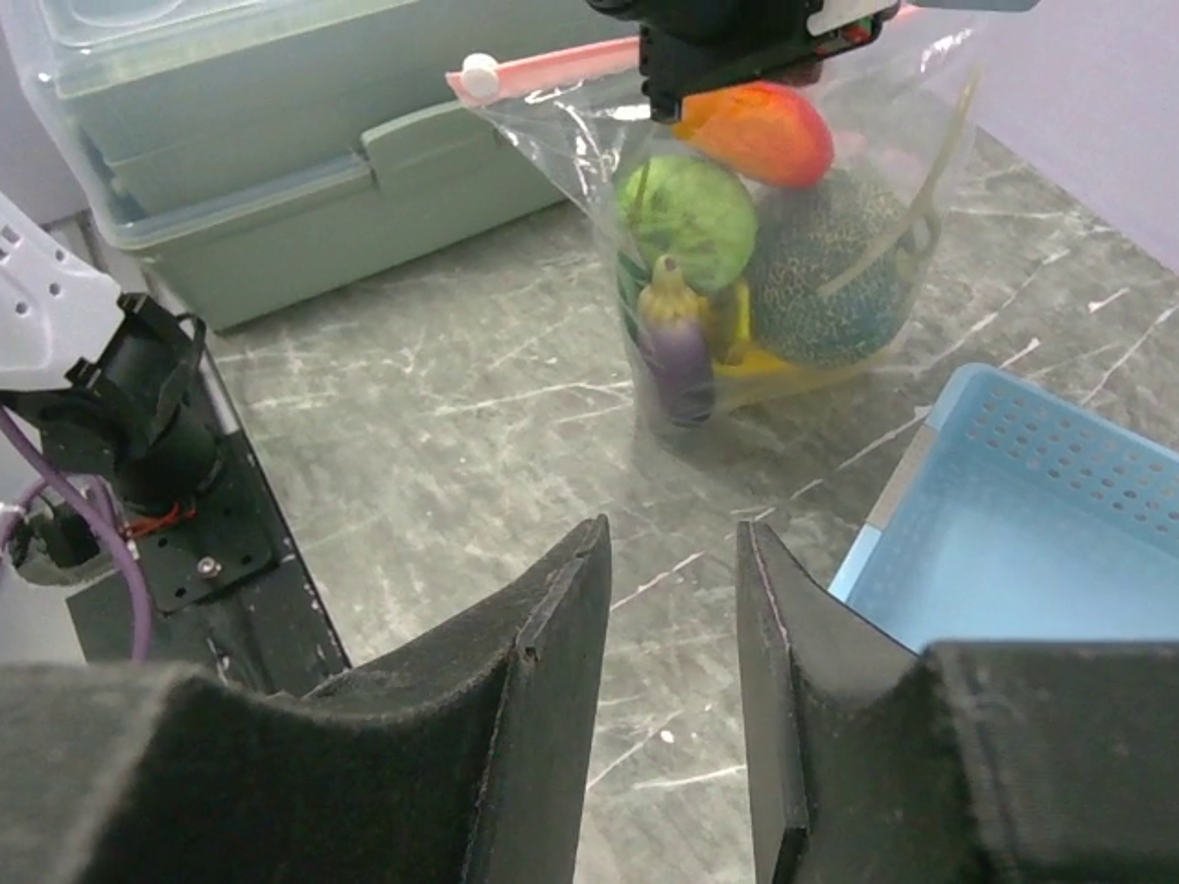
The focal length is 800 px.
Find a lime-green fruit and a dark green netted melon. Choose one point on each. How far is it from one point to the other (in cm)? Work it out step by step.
Lime-green fruit: pixel (688, 210), depth ≈ 39.6 cm
Dark green netted melon: pixel (824, 330), depth ≈ 47.3 cm
Offset across the image ≈ 9.3 cm
Depth offset = 47.3 - 39.6 = 7.7 cm
Total distance = √(offset across the image² + depth offset²) = √(9.3² + 7.7²) = 12.1 cm
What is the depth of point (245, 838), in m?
0.039
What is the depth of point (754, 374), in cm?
51.6
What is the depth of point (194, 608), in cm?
48.7
